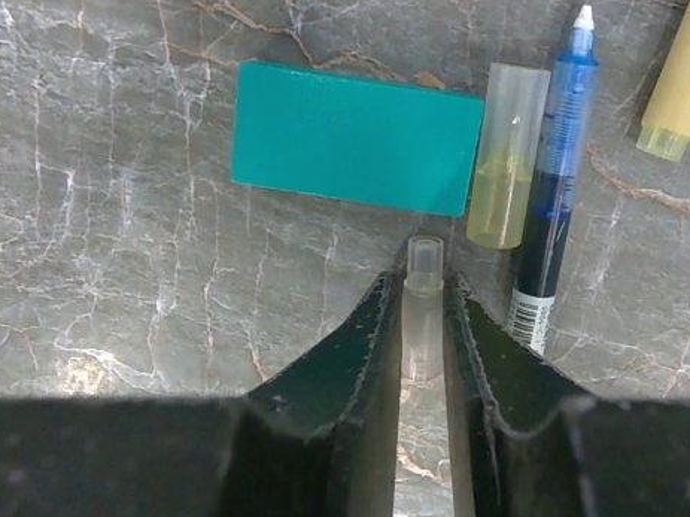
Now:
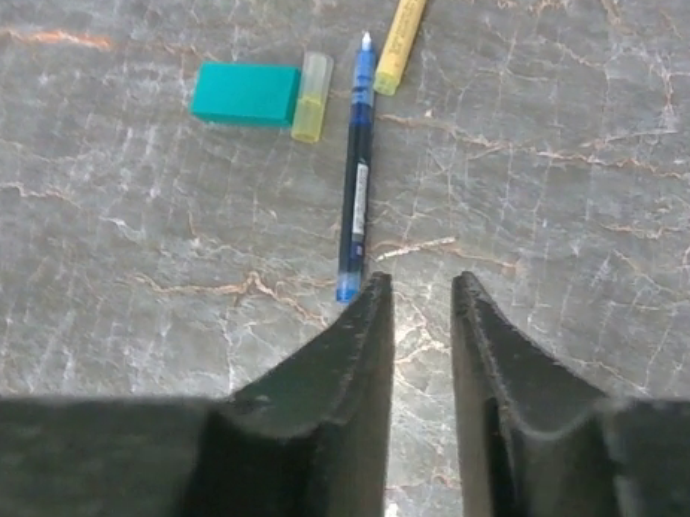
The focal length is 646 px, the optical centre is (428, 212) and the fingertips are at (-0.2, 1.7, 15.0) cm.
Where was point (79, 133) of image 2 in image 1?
out of view
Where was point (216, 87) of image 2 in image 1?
[295, 125]
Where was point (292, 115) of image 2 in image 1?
[467, 196]
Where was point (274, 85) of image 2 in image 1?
[429, 133]
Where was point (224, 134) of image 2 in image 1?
[298, 202]
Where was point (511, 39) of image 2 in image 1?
out of view
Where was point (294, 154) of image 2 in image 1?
[458, 251]
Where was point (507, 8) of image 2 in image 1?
out of view
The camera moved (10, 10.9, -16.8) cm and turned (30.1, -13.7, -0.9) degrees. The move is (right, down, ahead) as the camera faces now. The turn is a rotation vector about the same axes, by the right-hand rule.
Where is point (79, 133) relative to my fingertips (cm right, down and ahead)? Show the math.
In image 1: out of view, so can't triangulate
Depth: about 32.0 cm
Right of the camera = (x - centre x) * depth / focal length = (79 - 428) * 32.0 / 646 = -17.3 cm
Down from the camera = (y - centre y) * depth / focal length = (133 - 212) * 32.0 / 646 = -3.9 cm
From the fingertips = (right, down, depth) - fingertips = (-17.3, -3.9, 32.0) - (-0.2, 1.7, 15.0) = (-17.1, -5.6, 17.0) cm
Between the fingers? no
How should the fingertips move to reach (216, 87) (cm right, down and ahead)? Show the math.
In image 1: (295, 125)
Lens distortion: small
Without the rotation = (295, 125) rotated by (-30.1, 13.7, 0.9) degrees = (450, 478)
Shift in y = 478 - 87 = 391 px
Pixels from centre = 478 - 212 = 266 px
Depth = (focal length * move down - pixels from centre * move ahead) / shift = (646 * 10.9 - 266 * (-16.8)) / 391 = (7041.4 - (-4468.8)) / 391 = 11510.2 / 391 = 29.4 cm
Right of the camera = (x - centre x) * depth / focal length = (216 - 428) * 29.4 / 646 = -9.6 cm
Down from the camera = (y - centre y) * depth / focal length = (87 - 212) * 29.4 / 646 = -5.7 cm
From the fingertips = (right, down, depth) - fingertips = (-9.6, -5.7, 29.4) - (-0.2, 1.7, 15.0) = (-9.4, -7.4, 14.4) cm
Between the fingers? no
